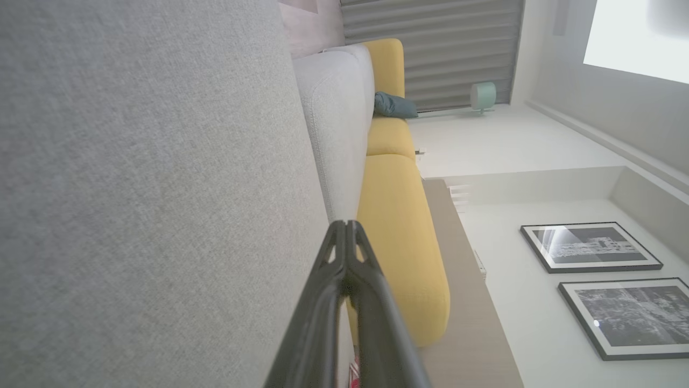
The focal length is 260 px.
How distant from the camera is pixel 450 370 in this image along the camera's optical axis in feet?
2.83

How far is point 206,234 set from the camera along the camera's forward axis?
174mm

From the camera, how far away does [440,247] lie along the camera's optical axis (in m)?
1.38

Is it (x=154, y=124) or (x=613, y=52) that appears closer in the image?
(x=154, y=124)

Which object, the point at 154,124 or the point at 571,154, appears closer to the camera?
the point at 154,124

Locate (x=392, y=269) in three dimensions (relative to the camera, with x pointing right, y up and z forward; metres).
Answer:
(0.158, -0.213, 0.871)

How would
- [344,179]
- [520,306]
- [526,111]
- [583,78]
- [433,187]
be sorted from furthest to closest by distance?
1. [526,111]
2. [583,78]
3. [433,187]
4. [520,306]
5. [344,179]

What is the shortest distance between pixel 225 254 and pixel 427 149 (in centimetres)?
257.4

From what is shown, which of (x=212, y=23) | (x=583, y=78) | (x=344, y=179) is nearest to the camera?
(x=212, y=23)

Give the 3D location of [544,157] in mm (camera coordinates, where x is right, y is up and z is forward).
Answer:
(1634, 396, 2101)

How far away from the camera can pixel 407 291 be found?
32.10 inches

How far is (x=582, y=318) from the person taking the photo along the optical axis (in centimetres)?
121.4

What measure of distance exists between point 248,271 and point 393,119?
2.38 meters

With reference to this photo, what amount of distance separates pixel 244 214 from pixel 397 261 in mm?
758

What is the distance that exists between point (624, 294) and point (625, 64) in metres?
1.92

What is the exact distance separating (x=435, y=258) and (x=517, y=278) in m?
0.90

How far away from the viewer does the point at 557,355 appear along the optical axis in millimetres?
1109

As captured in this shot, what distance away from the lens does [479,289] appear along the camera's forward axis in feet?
3.68

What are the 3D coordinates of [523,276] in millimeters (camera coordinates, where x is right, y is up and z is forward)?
(1032, -411, 1488)

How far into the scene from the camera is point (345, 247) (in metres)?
0.09

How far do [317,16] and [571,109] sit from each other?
8.930 ft

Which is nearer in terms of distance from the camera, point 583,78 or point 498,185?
point 498,185

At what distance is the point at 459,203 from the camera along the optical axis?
212.5 cm
